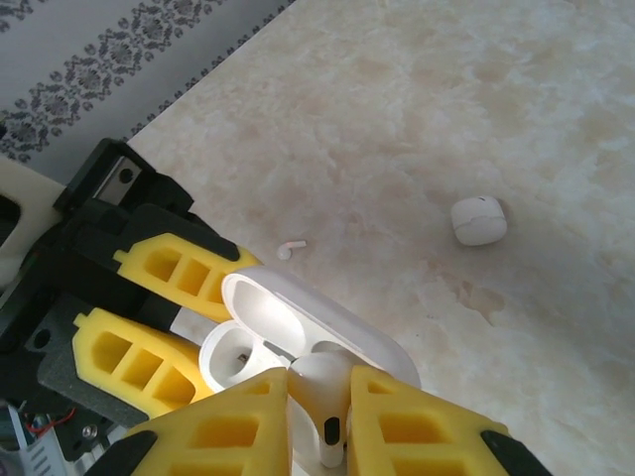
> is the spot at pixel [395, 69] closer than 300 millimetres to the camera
no
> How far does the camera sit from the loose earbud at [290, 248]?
Around 42.0 centimetres.
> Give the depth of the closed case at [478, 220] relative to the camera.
Somewhere near 35.2 centimetres.
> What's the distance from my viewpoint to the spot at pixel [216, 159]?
Around 51.4 centimetres.
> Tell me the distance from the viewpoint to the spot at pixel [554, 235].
It's roughly 34.9 centimetres from the lens.
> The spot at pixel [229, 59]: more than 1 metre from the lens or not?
no
